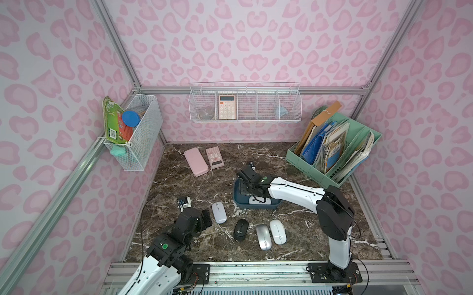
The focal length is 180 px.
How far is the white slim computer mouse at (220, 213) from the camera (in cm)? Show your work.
Actual span ≈ 11.0 cm
Edges: (217, 202), (222, 224)
Span in pixels = √((222 - 217)² + (224 - 202)²) = 23 px
Depth = focal length · actual span / span in pixels = 180 · 11.0 / 23 = 86.1 cm
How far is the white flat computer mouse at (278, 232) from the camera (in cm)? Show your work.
Actual span ≈ 11.0 cm
Edges: (276, 219), (281, 244)
Span in pixels = √((281 - 276)² + (244 - 219)²) = 25 px
Depth = focal length · actual span / span in pixels = 180 · 11.0 / 25 = 79.2 cm
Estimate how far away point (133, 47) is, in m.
0.825
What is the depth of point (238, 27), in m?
0.782
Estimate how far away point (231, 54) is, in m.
0.864
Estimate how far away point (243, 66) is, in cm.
90.3
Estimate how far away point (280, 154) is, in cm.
116.3
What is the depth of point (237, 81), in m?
0.952
